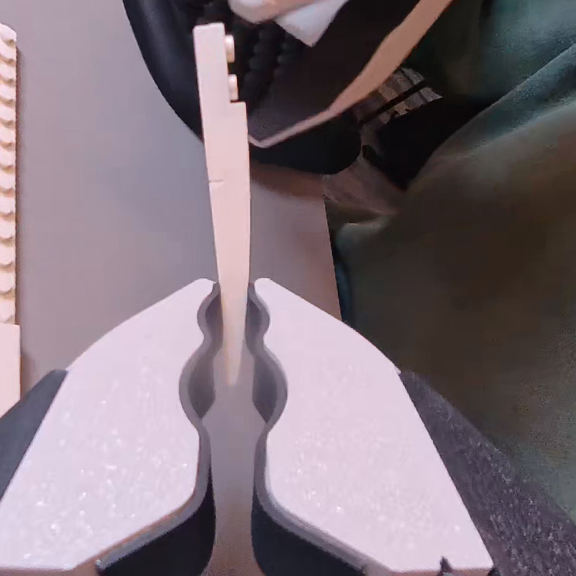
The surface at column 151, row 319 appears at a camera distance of 0.107 m.
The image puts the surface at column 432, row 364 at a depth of 0.263 m.
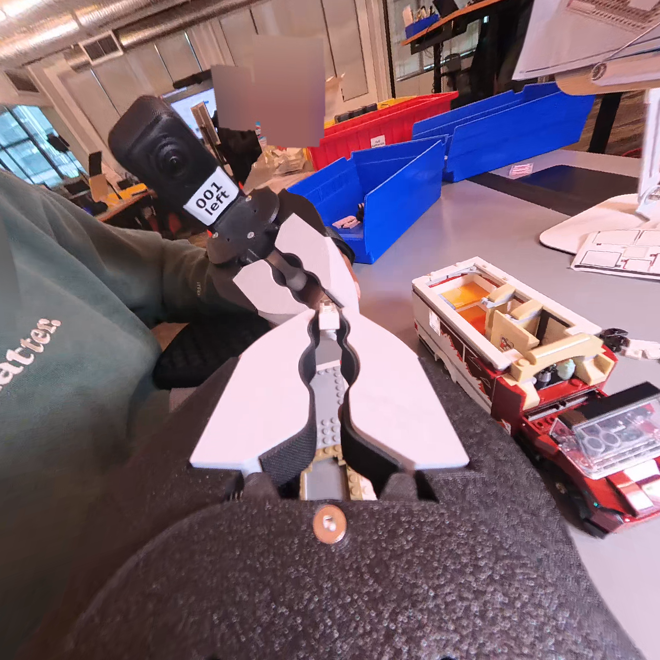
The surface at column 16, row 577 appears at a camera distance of 0.159 m.
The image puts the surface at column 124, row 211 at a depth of 3.173 m.
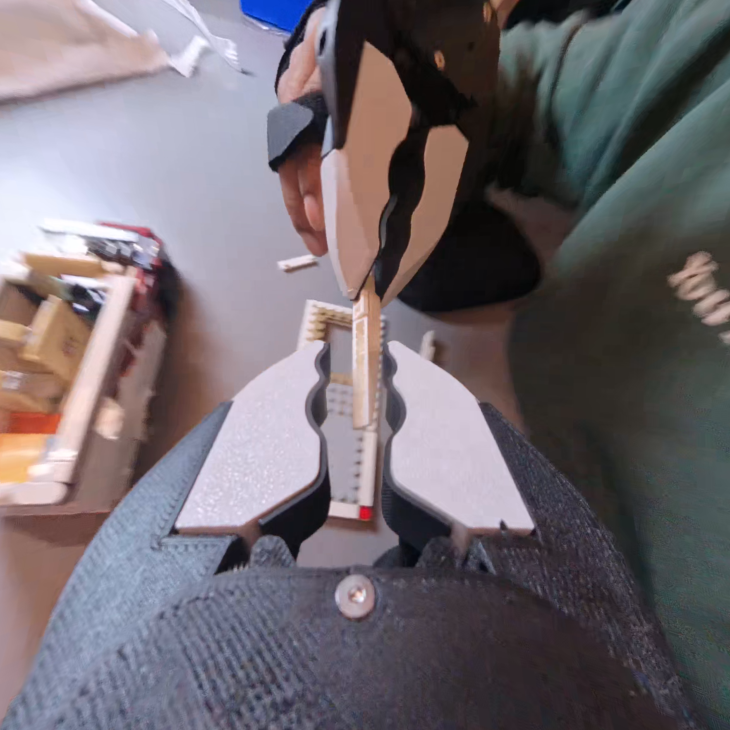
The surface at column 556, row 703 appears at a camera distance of 0.040 m.
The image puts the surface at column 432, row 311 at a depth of 0.308 m.
